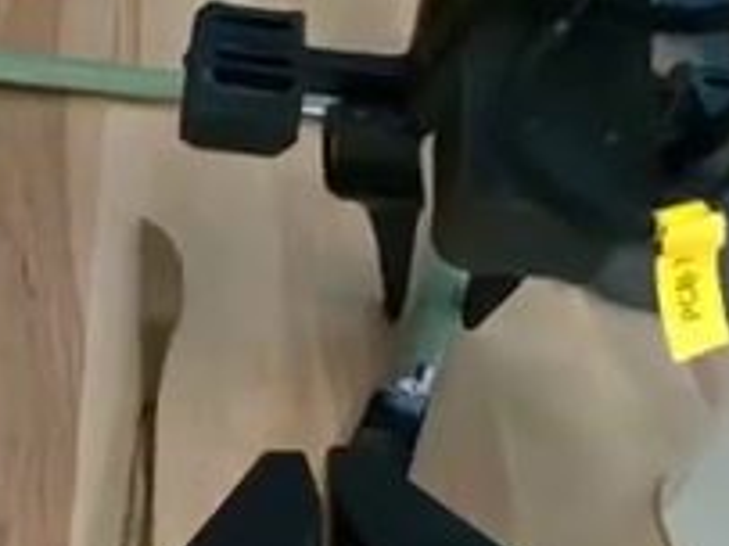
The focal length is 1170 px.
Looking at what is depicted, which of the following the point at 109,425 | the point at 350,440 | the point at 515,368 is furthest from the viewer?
the point at 515,368

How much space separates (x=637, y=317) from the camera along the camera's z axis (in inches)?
17.82

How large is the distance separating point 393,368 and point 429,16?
120mm

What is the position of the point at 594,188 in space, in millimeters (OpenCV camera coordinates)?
(53, -20, 285)

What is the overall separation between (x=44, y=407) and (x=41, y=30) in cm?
18.9

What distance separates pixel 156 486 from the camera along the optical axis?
0.31 meters

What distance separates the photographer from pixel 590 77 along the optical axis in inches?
11.35

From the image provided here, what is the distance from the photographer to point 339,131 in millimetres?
344

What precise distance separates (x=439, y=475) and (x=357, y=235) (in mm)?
106

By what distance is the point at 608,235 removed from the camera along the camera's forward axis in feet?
0.95

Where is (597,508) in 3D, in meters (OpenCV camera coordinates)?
(0.071, 0.074, 0.374)

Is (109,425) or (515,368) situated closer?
(109,425)

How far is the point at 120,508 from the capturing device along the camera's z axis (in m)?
0.30

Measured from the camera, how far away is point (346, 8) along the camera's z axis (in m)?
0.55

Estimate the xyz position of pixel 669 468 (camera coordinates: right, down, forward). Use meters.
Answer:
(0.099, 0.065, 0.399)

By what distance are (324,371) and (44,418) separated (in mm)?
95

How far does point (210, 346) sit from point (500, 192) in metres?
0.12

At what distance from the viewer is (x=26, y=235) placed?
364 mm

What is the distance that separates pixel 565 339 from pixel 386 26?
0.19 meters

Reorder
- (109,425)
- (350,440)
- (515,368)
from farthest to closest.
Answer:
(515,368)
(350,440)
(109,425)

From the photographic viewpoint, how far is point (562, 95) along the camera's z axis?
0.29 m
